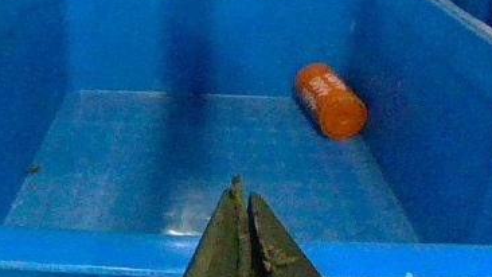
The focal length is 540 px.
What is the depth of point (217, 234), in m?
0.083
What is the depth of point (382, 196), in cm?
42.7
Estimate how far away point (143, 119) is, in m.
0.525
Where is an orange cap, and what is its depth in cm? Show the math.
Location: (338, 109)
Edge pixels: (313, 116), (345, 85)
Span in pixels = sqrt((345 - 313)^2 + (116 - 85)^2) = 45 px
Actual span: about 4.2 cm
Distance from the camera = focal length * actual span / span in pixels = 540 * 4.2 / 45 = 50.4 cm
